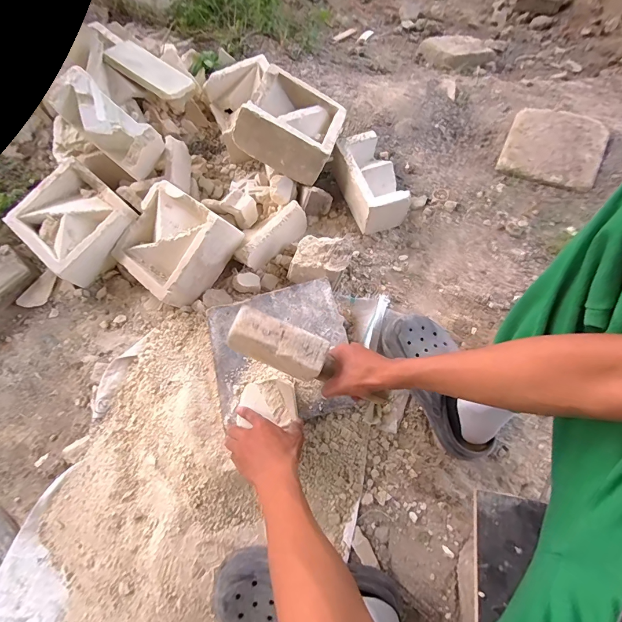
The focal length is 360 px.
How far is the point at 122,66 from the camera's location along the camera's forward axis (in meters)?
0.834

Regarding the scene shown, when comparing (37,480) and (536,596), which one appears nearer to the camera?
(536,596)

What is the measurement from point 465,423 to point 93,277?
78.9 cm

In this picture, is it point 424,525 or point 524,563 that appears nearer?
point 524,563

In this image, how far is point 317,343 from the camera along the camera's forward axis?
49.8cm

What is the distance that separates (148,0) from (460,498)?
1.526m

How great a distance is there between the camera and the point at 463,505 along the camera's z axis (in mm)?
590

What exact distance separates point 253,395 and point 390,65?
1214 mm

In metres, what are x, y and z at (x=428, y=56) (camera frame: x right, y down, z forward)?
(0.408, -0.885, 1.238)

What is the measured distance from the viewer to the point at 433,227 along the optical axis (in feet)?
2.645

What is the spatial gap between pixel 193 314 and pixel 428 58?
1209 mm

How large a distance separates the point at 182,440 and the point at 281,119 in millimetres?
628

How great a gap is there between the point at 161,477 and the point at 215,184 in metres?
0.664

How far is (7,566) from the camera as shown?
57.7cm

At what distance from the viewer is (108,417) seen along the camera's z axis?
2.140 feet

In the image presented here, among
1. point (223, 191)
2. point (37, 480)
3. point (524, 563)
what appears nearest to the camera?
point (524, 563)

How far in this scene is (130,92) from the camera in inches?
33.90

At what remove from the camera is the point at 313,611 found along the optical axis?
0.253 metres

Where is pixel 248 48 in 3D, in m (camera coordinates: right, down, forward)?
(-0.180, -0.752, 1.022)

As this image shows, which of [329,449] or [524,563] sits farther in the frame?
[329,449]

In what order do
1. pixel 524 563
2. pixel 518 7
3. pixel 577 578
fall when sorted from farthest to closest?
pixel 518 7 → pixel 524 563 → pixel 577 578

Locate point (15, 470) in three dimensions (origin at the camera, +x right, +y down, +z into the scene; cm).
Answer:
(-54.3, 29.3, 65.4)

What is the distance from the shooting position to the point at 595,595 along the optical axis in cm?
28.7
